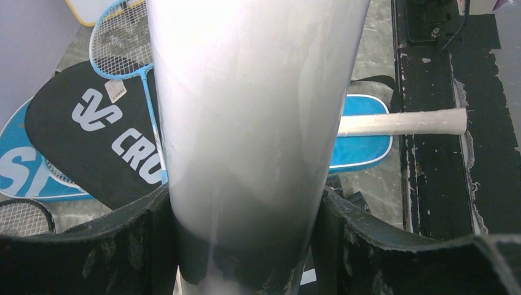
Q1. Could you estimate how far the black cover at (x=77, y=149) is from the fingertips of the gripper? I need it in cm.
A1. 41.2 cm

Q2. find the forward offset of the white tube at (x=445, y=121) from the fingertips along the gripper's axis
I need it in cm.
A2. 12.9 cm

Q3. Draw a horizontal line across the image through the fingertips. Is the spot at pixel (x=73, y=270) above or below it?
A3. Below

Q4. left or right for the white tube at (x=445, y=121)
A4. Right

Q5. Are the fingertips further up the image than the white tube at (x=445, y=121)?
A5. No

